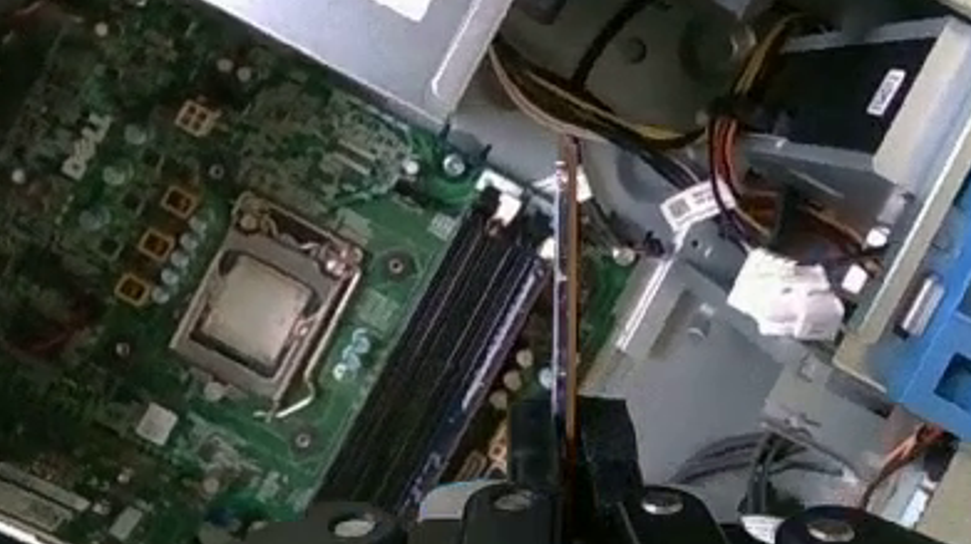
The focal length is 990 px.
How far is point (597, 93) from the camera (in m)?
0.38
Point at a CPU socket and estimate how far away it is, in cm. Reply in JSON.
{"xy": [257, 324], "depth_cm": 36.1}
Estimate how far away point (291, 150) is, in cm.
36.4
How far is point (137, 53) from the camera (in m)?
0.36
